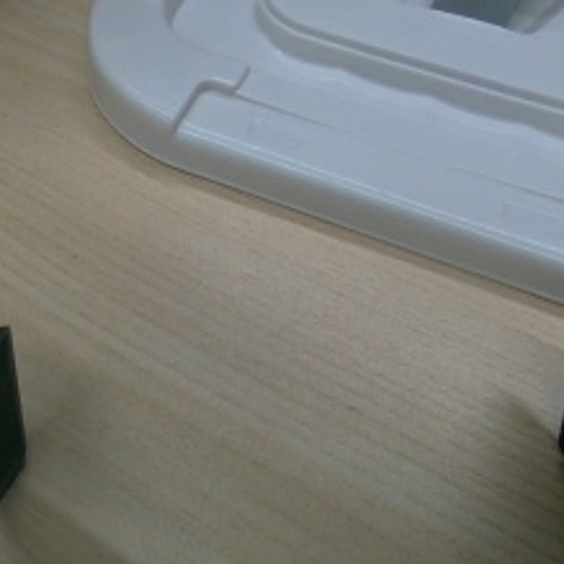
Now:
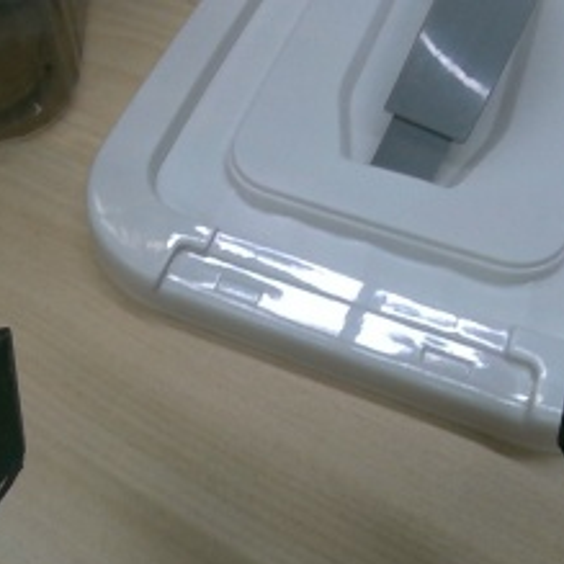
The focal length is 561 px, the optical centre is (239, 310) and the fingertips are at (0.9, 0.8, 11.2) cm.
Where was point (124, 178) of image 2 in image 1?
[134, 14]
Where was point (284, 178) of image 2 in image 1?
[330, 20]
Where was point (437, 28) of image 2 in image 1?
out of view
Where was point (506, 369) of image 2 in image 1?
out of view
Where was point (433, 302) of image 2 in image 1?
[514, 157]
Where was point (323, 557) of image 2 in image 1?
[385, 449]
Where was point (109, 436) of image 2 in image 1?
[111, 305]
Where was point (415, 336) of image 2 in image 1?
[493, 193]
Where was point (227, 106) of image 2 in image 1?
out of view
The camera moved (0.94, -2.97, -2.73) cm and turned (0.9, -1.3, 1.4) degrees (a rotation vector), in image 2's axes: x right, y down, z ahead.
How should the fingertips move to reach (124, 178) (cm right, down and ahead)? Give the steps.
Match in image 1: (134, 14)
Lens distortion: small
Without the rotation = (134, 14) rotated by (-0.9, 1.3, -1.4) degrees = (141, 29)
Disparity in y = 29 − 178 = -149 px
Pixels from centre = 29 − 310 = -281 px
Depth = (focal length × move down − pixels from centre × move ahead) / disparity = (561 × (-2.97) − (-281) × (-2.73)) / (-149) = (-1666.17 − 767.13) / (-149) = -2433.3 / (-149) = 16.3 cm
Right of the camera = (x − centre x) × depth / focal length = (124 − 239) × 16.3 / 561 = -3.3 cm
Down from the camera = (y − centre y) × depth / focal length = (178 − 310) × 16.3 / 561 = -3.8 cm
From the fingertips = (right, down, depth) − fingertips = (-3.3, -3.8, 16.3) − (0.9, 0.8, 11.2) = (-4.2, -4.6, 5.1) cm
Is that point where the fingertips would close? no
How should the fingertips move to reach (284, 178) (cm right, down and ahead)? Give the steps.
Match in image 1: (330, 20)
Lens distortion: small
Without the rotation = (330, 20) rotated by (-0.9, 1.3, -1.4) degrees = (335, 28)
Disparity in y = 28 − 178 = -150 px
Pixels from centre = 28 − 310 = -282 px
Depth = (focal length × move down − pixels from centre × move ahead) / disparity = (561 × (-2.97) − (-282) × (-2.73)) / (-150) = (-1666.17 − 769.86) / (-150) = -2436.03 / (-150) = 16.2 cm
Right of the camera = (x − centre x) × depth / focal length = (284 − 239) × 16.2 / 561 = 1.3 cm
Down from the camera = (y − centre y) × depth / focal length = (178 − 310) × 16.2 / 561 = -3.8 cm
From the fingertips = (right, down, depth) − fingertips = (1.3, -3.8, 16.2) − (0.9, 0.8, 11.2) = (0.4, -4.6, 5.0) cm
Is that point where the fingertips would close? no
